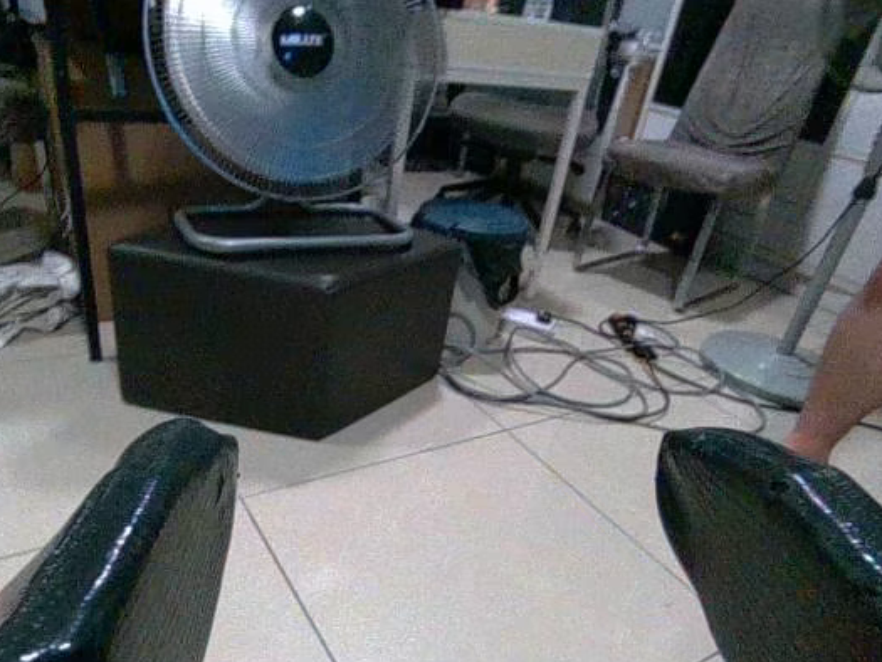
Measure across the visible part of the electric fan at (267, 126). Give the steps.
Real size ≈ 38.7 cm
Endpoints: (173, 126), (420, 126)
Apparent size = 420 - 173 = 247 px
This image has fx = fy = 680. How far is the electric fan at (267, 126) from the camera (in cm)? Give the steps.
Depth = focal length × real size / apparent size = 680 × 38.7 / 247 = 106.5 cm
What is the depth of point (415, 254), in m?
1.121
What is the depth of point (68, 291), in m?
1.295
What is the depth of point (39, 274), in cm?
128.6
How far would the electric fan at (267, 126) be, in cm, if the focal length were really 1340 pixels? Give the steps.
Depth = focal length × real size / apparent size = 1340 × 38.7 / 247 = 210.0 cm
